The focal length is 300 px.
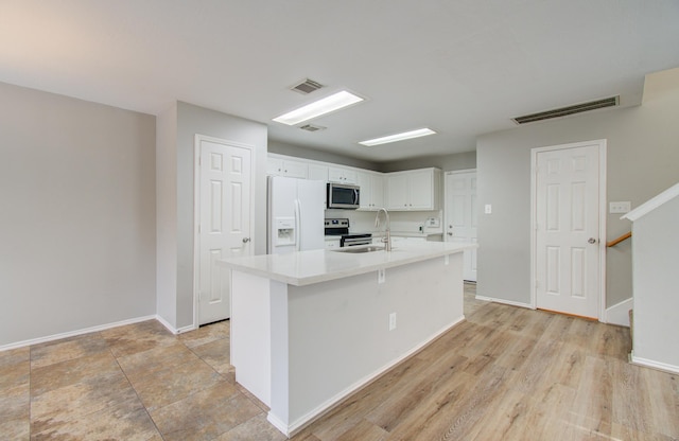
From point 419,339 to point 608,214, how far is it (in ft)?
8.70

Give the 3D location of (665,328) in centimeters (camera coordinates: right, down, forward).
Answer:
(251, 83, 232)

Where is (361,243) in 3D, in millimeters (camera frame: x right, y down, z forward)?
(393, 412, 5453)

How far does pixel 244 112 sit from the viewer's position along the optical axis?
3.41 m

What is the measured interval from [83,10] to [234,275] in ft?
5.96

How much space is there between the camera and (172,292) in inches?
125

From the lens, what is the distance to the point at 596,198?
345 centimetres

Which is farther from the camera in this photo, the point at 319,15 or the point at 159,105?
the point at 159,105

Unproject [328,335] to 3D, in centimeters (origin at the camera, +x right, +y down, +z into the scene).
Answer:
(-7, 71, 185)

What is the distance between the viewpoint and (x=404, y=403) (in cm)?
189

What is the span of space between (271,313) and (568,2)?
7.90ft

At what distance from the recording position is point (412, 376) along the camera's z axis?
86.9 inches

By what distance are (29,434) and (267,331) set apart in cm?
136

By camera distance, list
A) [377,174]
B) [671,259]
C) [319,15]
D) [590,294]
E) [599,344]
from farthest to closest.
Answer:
[377,174] > [590,294] > [599,344] > [671,259] > [319,15]

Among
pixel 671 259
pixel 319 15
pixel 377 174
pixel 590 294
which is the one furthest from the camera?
pixel 377 174

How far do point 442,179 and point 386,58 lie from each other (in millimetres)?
4015

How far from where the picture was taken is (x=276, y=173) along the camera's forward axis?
4.36 meters

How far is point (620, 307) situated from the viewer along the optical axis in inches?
129

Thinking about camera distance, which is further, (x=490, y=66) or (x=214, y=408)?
(x=490, y=66)

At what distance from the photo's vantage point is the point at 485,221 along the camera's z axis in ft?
14.0

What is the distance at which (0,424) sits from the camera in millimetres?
1710

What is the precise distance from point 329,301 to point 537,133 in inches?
142
